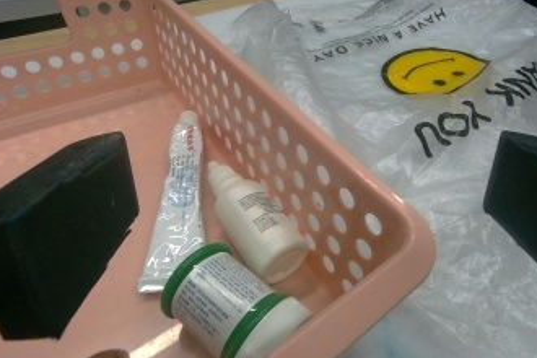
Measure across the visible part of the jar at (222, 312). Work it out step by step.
Actual size ≈ 3.4 cm
Endpoints: (197, 340), (257, 276)
Size in pixels = sqrt((257 - 197)^2 + (340 - 276)^2) = 88 px
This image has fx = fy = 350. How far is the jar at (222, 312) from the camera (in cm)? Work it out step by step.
Depth = focal length * actual size / size in pixels = 350 * 3.4 / 88 = 13.5 cm
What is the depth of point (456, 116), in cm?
29.4
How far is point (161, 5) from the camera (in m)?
0.248
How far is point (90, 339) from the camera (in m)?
0.160
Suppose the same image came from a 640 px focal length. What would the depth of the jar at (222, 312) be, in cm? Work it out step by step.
Depth = focal length * actual size / size in pixels = 640 * 3.4 / 88 = 24.7 cm
